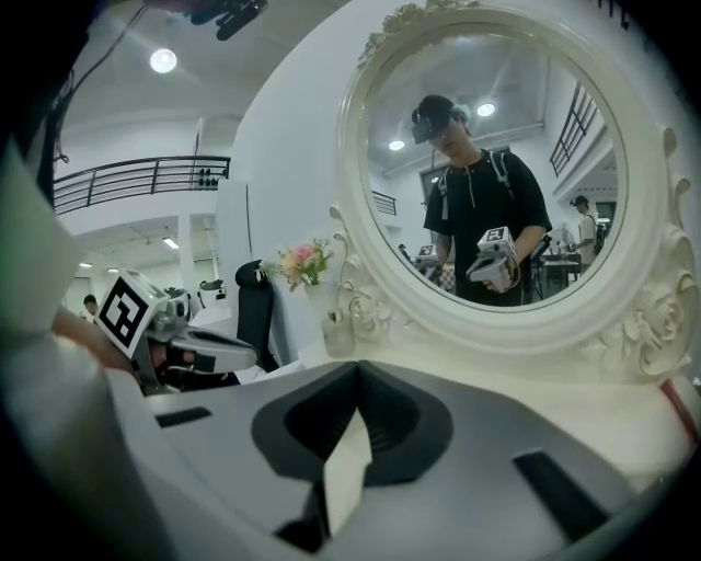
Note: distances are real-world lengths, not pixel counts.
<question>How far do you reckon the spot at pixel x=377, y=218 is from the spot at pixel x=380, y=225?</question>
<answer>Around 1.6 cm.</answer>
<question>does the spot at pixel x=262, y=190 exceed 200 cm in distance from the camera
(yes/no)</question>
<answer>no</answer>
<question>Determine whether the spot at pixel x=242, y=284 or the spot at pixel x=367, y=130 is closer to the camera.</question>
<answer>Closer: the spot at pixel x=367, y=130</answer>
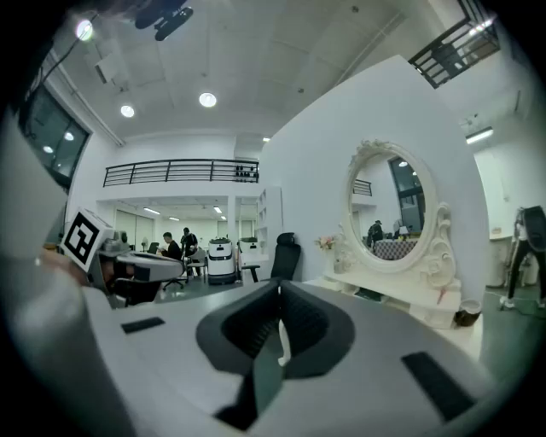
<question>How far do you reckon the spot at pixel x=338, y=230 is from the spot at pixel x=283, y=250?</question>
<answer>Around 87.5 cm.</answer>
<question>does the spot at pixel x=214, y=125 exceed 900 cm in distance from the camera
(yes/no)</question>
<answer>no</answer>
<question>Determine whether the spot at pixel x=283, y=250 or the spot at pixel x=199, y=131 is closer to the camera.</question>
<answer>Closer: the spot at pixel x=283, y=250</answer>
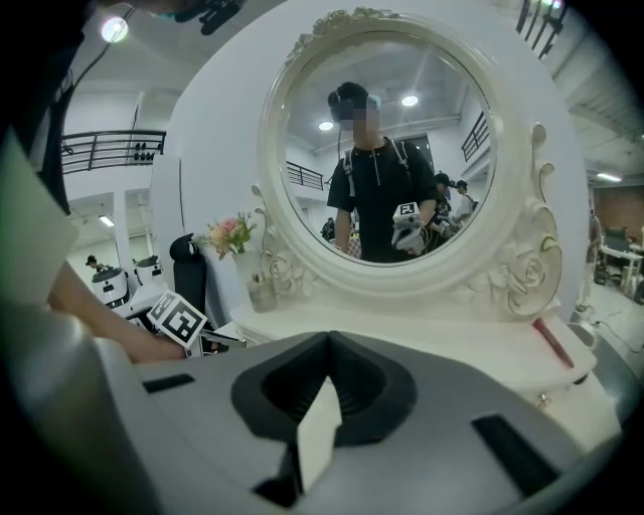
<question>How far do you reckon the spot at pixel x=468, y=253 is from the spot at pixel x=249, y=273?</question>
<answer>Around 53.9 cm.</answer>
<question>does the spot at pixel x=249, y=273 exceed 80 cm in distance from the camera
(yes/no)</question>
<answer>no</answer>
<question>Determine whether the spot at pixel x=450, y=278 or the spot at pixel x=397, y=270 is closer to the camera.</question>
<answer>Closer: the spot at pixel x=450, y=278</answer>
